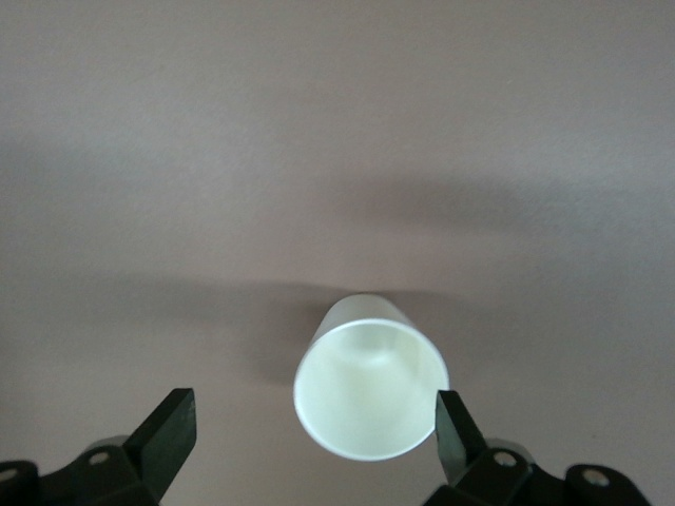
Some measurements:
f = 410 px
Question: How far is pixel (34, 47) from pixel (135, 462)?
Options: 0.269 m | 1.145 m | 0.555 m | 0.130 m
Answer: 0.269 m

Question: How far is pixel (219, 245) from pixel (517, 278)?
Options: 0.204 m | 0.294 m
Answer: 0.204 m

Question: How far is pixel (222, 404) from pixel (457, 291)?
Options: 0.391 m | 0.813 m | 0.188 m | 1.689 m
Answer: 0.188 m

Question: Which one's nearer, pixel (222, 404) or pixel (444, 421)?
Options: pixel (222, 404) | pixel (444, 421)
Answer: pixel (444, 421)

Question: Give the depth of pixel (457, 291) relative to the camera.
Options: 0.281 m | 0.131 m | 0.061 m
Answer: 0.281 m

Question: Which is farther away in this picture, pixel (517, 278) or pixel (135, 462)?
Options: pixel (135, 462) | pixel (517, 278)
Answer: pixel (517, 278)

Question: In this picture, how far from the camera is pixel (219, 245)?
Options: 0.145 m | 0.276 m
Answer: 0.276 m

Question: Please tell me the depth of pixel (34, 47) as seen from the camera.
Options: 0.385 m | 0.252 m
Answer: 0.252 m

